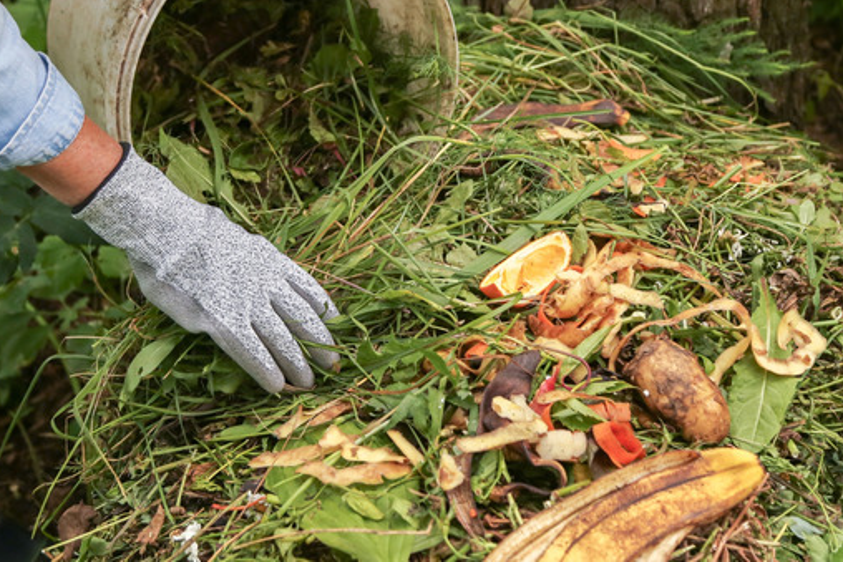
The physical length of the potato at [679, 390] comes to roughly 8.4 centimetres.
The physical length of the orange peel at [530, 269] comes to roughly 7.6 centimetres.
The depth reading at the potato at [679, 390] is 93.1 centimetres.
